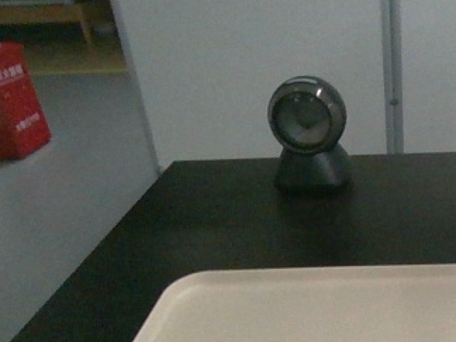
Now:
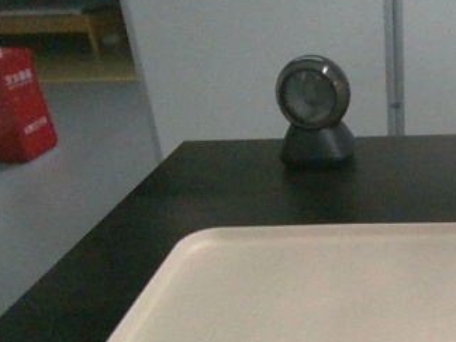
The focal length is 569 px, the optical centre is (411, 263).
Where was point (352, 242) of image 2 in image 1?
[350, 286]
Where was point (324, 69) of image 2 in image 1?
[318, 91]
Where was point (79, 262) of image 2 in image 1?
[62, 311]
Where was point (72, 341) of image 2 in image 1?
out of view
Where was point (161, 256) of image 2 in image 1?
[148, 304]
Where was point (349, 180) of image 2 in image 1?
[346, 209]
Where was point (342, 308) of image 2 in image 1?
out of view
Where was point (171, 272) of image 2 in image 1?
[158, 325]
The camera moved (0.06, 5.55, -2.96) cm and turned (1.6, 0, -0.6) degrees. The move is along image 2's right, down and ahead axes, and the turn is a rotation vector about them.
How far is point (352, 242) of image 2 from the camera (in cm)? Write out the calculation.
Match in image 1: (350, 286)
Lens distortion: small
Corrected for the turn = (350, 286) rotated by (-1.6, 0, 0.6) degrees = (350, 301)
Parallax in y = 301 − 242 = 59 px
Pixels from centre = 301 − 263 = 38 px
Depth = (focal length × move down − pixels from centre × move ahead) ÷ parallax = (569 × 5.55 − 38 × (-2.96)) ÷ 59 = (3157.95 − (-112.48)) ÷ 59 = 3270.43 ÷ 59 = 55.4 cm
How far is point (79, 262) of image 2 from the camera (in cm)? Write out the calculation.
Match in image 1: (62, 311)
Lens distortion: small
Corrected for the turn = (62, 311) rotated by (-1.6, 0, 0.6) degrees = (61, 323)
Parallax in y = 323 − 262 = 61 px
Pixels from centre = 323 − 263 = 60 px
Depth = (focal length × move down − pixels from centre × move ahead) ÷ parallax = (569 × 5.55 − 60 × (-2.96)) ÷ 61 = (3157.95 − (-177.6)) ÷ 61 = 3335.55 ÷ 61 = 54.7 cm
